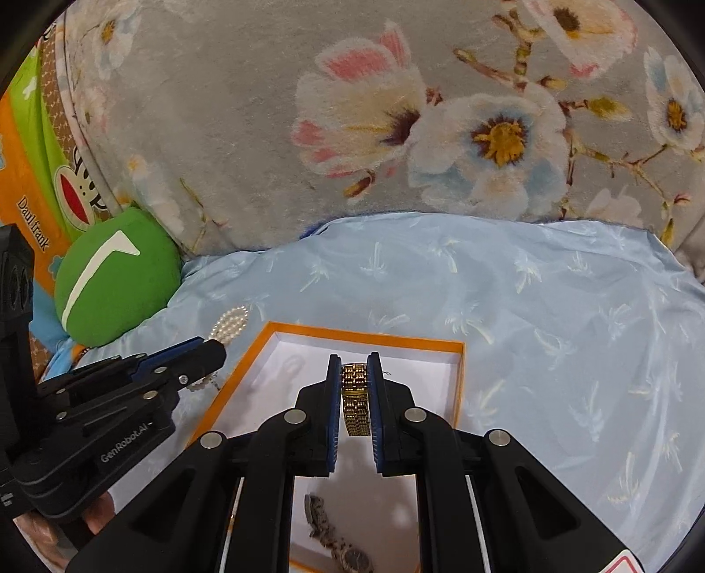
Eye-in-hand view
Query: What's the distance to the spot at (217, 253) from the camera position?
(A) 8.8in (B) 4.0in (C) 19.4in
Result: C
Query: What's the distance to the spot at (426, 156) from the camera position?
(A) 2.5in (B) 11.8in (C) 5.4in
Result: B
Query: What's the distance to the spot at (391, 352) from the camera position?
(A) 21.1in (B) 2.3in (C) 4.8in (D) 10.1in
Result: D
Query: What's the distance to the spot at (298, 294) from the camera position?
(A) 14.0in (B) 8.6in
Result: A
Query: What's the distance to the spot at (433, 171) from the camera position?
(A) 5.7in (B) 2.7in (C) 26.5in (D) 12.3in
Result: D
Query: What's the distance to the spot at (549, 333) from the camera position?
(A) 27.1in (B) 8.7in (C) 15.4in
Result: B
